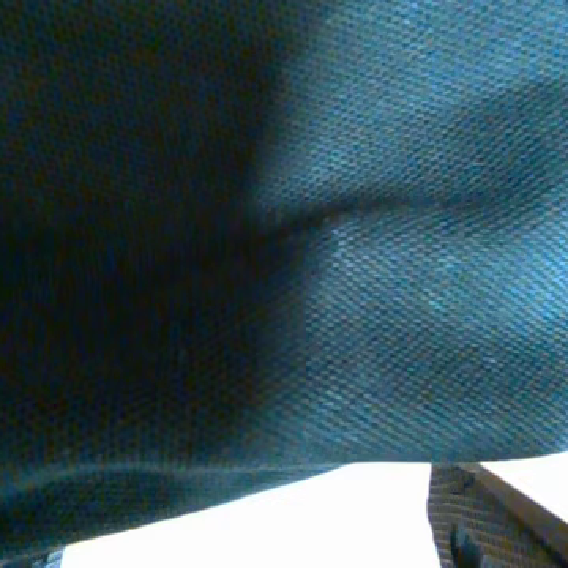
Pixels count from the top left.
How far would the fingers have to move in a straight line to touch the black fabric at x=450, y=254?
5.4 cm.
